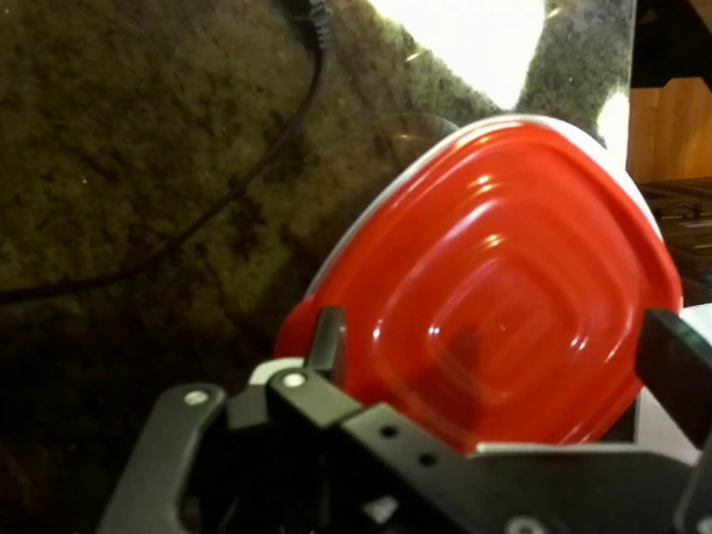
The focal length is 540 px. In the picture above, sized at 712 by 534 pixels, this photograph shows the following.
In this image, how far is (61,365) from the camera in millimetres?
288

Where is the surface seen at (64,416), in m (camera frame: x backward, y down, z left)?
(-0.296, 0.079, 0.153)

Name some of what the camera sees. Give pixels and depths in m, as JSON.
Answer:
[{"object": "table", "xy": [94, 148], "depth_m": 0.265}, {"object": "lid", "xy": [502, 274], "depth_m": 0.227}]

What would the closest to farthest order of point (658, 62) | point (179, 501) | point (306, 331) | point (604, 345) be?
1. point (179, 501)
2. point (306, 331)
3. point (604, 345)
4. point (658, 62)

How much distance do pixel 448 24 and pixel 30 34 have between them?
195 mm

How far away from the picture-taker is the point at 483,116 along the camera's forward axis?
297 mm

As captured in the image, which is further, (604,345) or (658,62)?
(658,62)

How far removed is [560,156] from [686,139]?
1.340m

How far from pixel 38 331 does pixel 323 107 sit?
0.182 meters

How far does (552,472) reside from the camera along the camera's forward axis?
89mm

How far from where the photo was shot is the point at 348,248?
211mm

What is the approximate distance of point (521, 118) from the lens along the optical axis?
0.700ft

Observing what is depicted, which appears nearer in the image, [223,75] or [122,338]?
[223,75]

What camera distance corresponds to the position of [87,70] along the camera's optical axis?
256 mm

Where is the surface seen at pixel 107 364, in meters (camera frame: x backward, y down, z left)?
(-0.293, 0.051, 0.130)

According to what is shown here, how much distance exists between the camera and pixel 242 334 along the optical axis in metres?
0.303

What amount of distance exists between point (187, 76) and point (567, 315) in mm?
209

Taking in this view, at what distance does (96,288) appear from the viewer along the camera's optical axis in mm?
282
